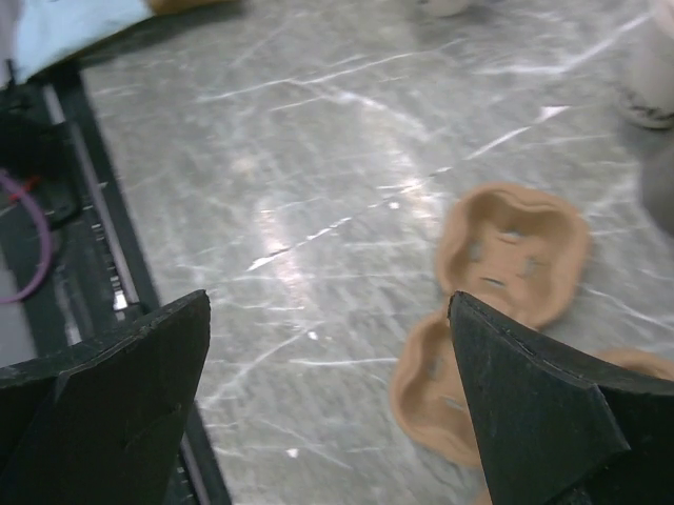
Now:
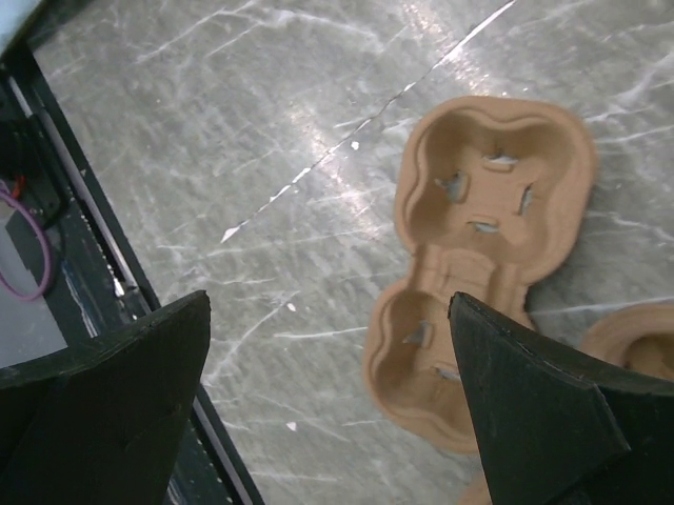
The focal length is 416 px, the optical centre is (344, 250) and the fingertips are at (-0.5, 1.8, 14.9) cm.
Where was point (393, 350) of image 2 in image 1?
[421, 373]
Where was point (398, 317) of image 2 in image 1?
[427, 345]
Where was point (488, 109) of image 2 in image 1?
[516, 194]
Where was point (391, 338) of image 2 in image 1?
[421, 361]
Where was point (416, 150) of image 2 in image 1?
[462, 213]
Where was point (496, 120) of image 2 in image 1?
[521, 203]
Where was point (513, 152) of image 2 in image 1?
[522, 229]
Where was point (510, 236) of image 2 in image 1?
[513, 292]
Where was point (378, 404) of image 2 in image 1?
[402, 424]
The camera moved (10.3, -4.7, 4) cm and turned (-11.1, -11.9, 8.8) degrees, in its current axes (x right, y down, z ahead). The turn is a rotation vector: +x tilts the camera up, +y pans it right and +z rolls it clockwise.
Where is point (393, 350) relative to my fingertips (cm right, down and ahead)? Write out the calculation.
Same point in image 1: (421, 373)
Lens distortion: small
Corrected for the turn = (421, 373) rotated by (11.1, 11.9, -8.8) degrees = (523, 274)
Disparity in x = 523 - 393 = 130 px
Pixels from centre = 523 - 344 = 179 px
Depth = (focal length × move right - pixels from centre × move ahead) / disparity = (416 × 10.3 - 179 × 4) / 130 = (4284.8 - 716) / 130 = 3568.8 / 130 = 27.5 cm
Right of the camera = (x - centre x) × depth / focal length = (393 - 344) × 27.5 / 416 = 3.2 cm
Down from the camera = (y - centre y) × depth / focal length = (350 - 250) × 27.5 / 416 = 6.6 cm
From the fingertips = (right, down, depth) - fingertips = (3.2, 6.6, 27.5) - (-0.5, 1.8, 14.9) = (3.7, 4.8, 12.6) cm
Would closing now pinch that exact spot? no
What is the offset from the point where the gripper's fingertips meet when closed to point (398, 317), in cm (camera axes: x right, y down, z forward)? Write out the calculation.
Same point in image 1: (427, 345)
Lens distortion: small
Corrected for the turn = (427, 345) rotated by (11.1, 11.9, -8.8) degrees = (527, 245)
Disparity in x = 527 - 398 = 129 px
Pixels from centre = 527 - 344 = 183 px
Depth = (focal length × move right - pixels from centre × move ahead) / disparity = (416 × 10.3 - 183 × 4) / 129 = (4284.8 - 732) / 129 = 3552.8 / 129 = 27.5 cm
Right of the camera = (x - centre x) × depth / focal length = (398 - 344) × 27.5 / 416 = 3.6 cm
Down from the camera = (y - centre y) × depth / focal length = (317 - 250) × 27.5 / 416 = 4.4 cm
From the fingertips = (right, down, depth) - fingertips = (3.6, 4.4, 27.5) - (-0.5, 1.8, 14.9) = (4.1, 2.6, 12.6) cm
Would closing now pinch that exact spot? no
